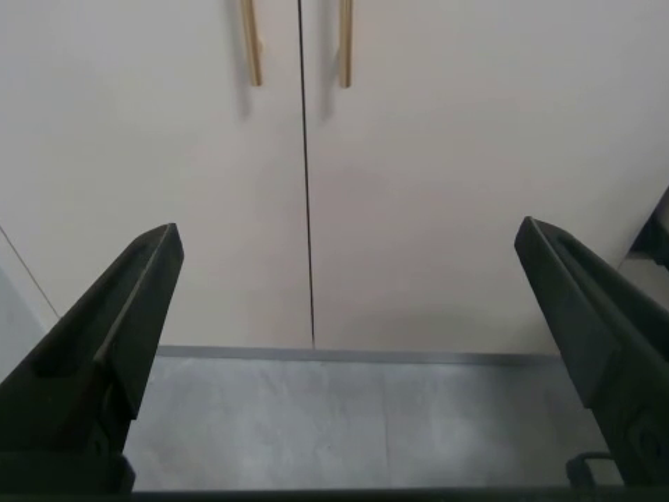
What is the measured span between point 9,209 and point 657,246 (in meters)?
0.726

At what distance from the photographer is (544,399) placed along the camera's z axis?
71.4 centimetres

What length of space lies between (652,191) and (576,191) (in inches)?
3.02

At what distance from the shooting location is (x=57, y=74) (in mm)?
386

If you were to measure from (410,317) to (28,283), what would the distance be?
48.9 centimetres

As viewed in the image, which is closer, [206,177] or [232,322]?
[206,177]

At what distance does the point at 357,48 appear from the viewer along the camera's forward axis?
0.369 metres

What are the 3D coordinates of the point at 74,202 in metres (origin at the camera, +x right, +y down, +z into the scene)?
(-0.280, -0.052, 0.481)

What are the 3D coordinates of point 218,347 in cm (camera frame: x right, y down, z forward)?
(-19.2, 15.9, 74.5)

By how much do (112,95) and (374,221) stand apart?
0.906 ft

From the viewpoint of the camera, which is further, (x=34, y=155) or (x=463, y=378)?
(x=463, y=378)

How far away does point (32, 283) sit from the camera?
56.2cm

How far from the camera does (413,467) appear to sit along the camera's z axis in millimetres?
646

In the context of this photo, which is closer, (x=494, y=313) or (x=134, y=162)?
(x=134, y=162)

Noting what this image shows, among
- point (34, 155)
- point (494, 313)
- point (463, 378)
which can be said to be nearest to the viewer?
point (34, 155)

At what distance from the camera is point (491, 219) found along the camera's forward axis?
1.602 feet

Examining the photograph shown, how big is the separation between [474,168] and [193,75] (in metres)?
0.271

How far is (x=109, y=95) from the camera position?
399mm

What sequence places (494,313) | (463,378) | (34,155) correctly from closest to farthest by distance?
(34,155) < (494,313) < (463,378)

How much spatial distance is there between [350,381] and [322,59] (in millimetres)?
503

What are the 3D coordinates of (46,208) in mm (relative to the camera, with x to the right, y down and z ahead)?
(-316, -47, 488)

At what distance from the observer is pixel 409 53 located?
372 mm

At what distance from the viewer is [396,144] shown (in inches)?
16.85
